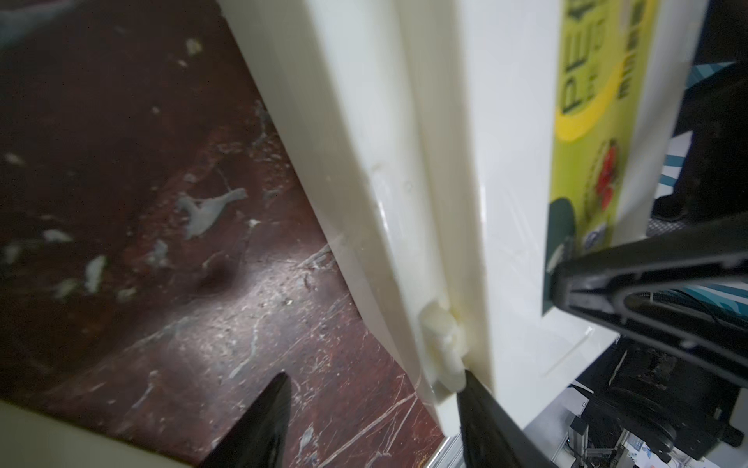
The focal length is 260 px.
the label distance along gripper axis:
0.011 m
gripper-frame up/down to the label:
Up: 0.100 m
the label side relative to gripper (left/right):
Right
